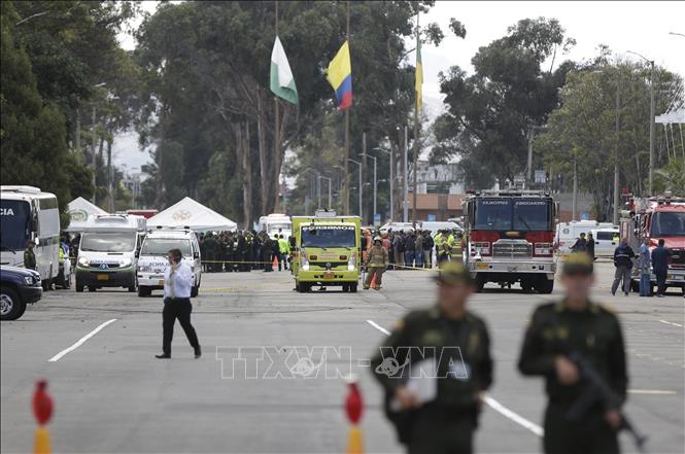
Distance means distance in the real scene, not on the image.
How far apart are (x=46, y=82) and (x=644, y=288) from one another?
2294 centimetres

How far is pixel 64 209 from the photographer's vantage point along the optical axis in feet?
183

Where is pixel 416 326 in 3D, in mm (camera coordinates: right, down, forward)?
(417, 562, 8750)

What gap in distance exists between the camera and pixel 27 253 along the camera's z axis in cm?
4000

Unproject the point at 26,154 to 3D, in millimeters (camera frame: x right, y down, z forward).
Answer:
(-10569, -2410, 52031)

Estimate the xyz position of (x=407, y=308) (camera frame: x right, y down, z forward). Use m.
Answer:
(1.57, 1.97, 37.69)

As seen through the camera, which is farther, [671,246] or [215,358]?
[671,246]

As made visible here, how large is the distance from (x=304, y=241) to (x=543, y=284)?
733 cm

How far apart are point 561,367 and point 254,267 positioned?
66.0 metres

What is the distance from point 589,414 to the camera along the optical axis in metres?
8.71

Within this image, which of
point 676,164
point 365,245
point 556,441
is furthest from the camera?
point 676,164

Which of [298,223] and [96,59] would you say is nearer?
[298,223]

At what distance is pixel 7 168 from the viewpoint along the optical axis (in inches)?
2021

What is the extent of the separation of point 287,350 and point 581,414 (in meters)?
15.8

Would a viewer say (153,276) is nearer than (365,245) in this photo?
Yes

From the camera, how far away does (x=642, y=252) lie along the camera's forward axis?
44625mm

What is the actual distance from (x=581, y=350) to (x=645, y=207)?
130ft

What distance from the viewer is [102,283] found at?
47.2m

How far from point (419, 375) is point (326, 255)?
124 feet

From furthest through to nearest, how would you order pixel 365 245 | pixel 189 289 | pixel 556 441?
pixel 365 245, pixel 189 289, pixel 556 441

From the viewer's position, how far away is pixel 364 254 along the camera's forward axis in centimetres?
5612

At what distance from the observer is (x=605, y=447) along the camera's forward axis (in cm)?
873

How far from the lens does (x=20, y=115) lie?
51.1 m
